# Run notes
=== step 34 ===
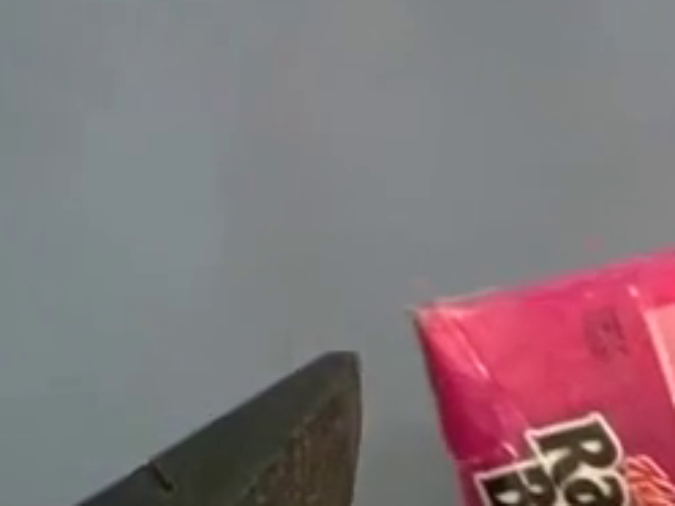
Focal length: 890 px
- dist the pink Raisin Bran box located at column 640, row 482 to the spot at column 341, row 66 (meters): 0.189
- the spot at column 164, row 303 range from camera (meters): 0.260
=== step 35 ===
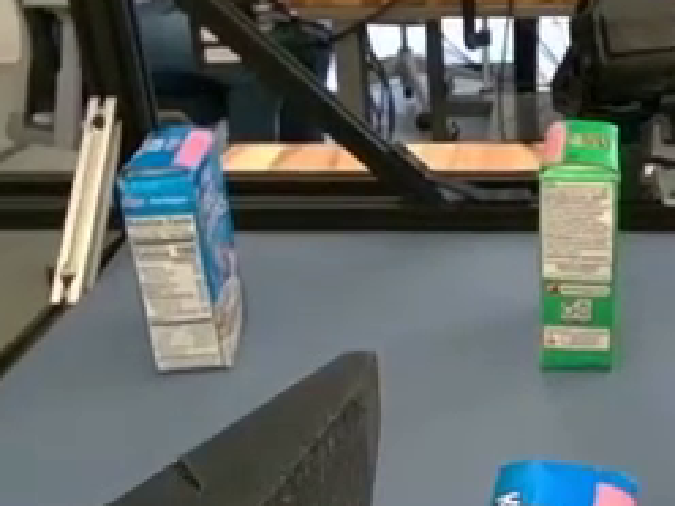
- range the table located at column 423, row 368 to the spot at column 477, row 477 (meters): 0.098
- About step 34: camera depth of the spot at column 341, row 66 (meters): 0.272
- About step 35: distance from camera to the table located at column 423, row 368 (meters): 0.503
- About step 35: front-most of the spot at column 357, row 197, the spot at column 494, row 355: spot at column 494, row 355
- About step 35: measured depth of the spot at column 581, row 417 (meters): 0.443
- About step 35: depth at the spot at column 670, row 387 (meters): 0.455
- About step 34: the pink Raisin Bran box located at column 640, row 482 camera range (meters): 0.109
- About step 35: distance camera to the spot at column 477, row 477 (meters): 0.415
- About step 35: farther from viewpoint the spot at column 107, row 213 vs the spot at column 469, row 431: spot at column 107, row 213
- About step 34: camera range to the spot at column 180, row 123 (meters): 0.277
